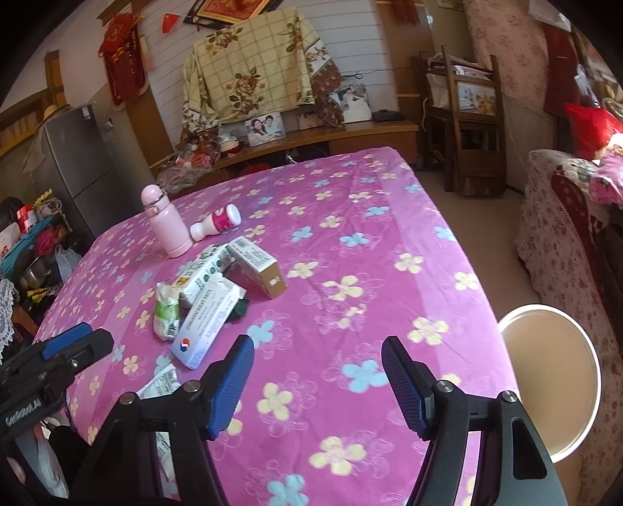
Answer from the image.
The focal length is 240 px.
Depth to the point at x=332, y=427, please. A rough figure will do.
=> about 177 millimetres
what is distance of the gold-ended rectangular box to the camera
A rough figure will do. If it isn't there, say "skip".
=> about 281 millimetres
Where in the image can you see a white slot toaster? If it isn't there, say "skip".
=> skip
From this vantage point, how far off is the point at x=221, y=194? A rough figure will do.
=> about 687 millimetres
